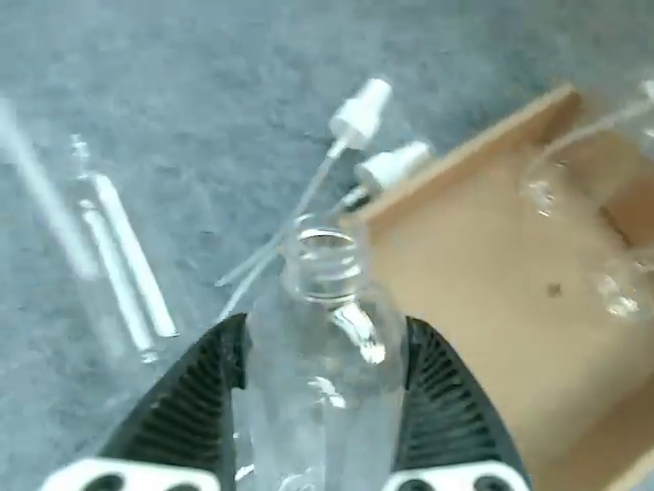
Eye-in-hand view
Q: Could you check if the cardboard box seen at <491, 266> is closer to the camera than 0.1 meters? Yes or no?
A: no
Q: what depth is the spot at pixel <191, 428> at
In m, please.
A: Looks like 0.085 meters.
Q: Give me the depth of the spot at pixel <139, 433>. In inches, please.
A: The depth is 3.1 inches.
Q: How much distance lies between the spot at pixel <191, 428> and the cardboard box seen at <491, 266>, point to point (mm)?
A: Somewhere around 196 millimeters.
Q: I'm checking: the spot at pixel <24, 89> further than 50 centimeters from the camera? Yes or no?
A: no
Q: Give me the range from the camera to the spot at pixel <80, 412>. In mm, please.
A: 208 millimeters, roughly.
